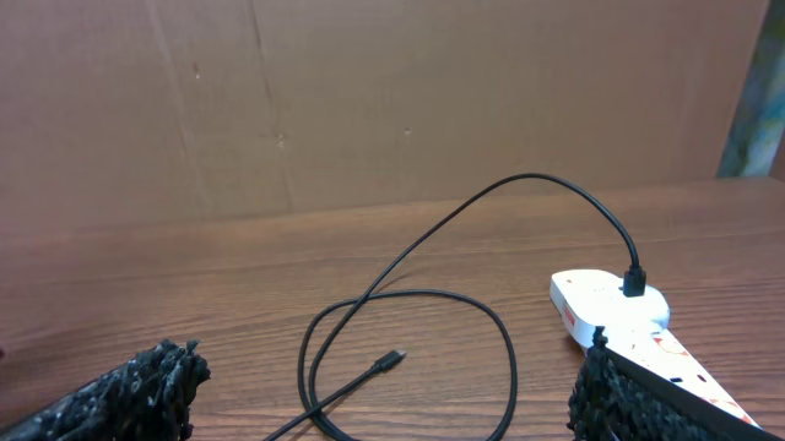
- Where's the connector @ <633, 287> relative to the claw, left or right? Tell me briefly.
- Going by the photo, right.
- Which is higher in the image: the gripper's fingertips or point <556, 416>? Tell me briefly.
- The gripper's fingertips are higher in the image.
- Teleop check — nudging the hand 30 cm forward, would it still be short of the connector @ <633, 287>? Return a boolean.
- false
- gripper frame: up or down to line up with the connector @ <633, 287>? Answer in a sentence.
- It's down.
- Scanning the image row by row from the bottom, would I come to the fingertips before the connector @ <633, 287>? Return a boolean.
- True.
